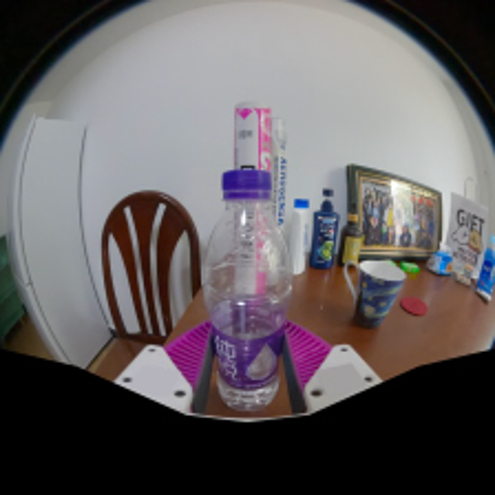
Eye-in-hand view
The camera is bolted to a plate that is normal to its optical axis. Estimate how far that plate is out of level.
74 deg.
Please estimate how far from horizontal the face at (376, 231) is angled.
81 deg.
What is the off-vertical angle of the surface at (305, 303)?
90 deg.
